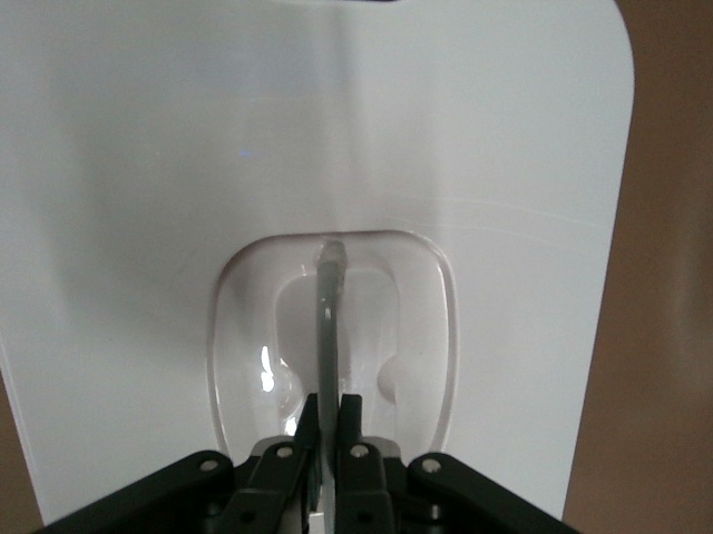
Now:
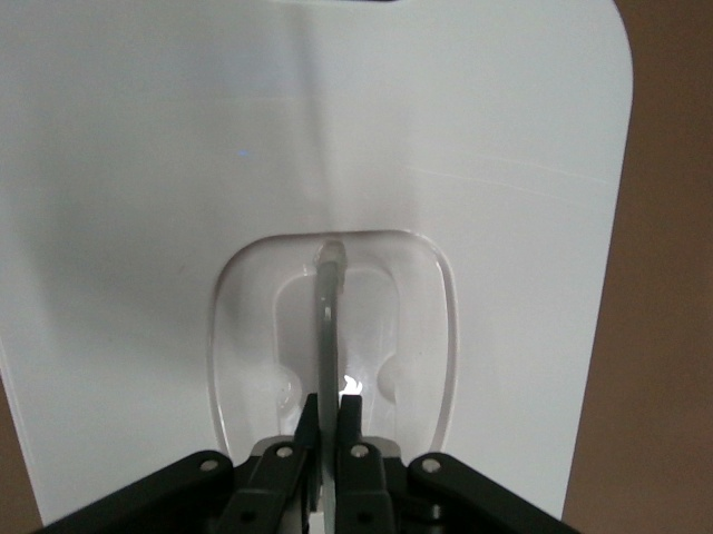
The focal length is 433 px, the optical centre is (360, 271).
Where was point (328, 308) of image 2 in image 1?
moved
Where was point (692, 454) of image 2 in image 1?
[640, 450]
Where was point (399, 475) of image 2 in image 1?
on the gripper
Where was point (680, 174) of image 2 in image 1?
[631, 199]
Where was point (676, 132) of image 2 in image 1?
[628, 162]
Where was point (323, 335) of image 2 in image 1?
moved
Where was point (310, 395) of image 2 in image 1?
on the gripper
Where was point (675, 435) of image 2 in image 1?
[625, 433]
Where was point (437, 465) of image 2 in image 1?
on the gripper
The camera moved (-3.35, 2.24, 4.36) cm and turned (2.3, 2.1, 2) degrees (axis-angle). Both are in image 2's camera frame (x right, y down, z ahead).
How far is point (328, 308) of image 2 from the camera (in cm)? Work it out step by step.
Same point in image 1: it moved, so can't triangulate
Depth ≈ 15.3 cm
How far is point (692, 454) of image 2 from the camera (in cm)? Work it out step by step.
Same point in image 1: (640, 450)
Lens distortion: small
With the camera's turn undone = (640, 450) rotated by (-2.3, -2.1, -2) degrees = (629, 457)
Shift in x = 629 - 692 = -63 px
Pixels from centre = 629 - 360 = 269 px
Depth = (focal length * move right - pixels from centre * move ahead) / shift = (433 * (-3.35) - 269 * 4.36) / (-63) = (-1450.55 - 1172.84) / (-63) = -2623.39 / (-63) = 41.6 cm
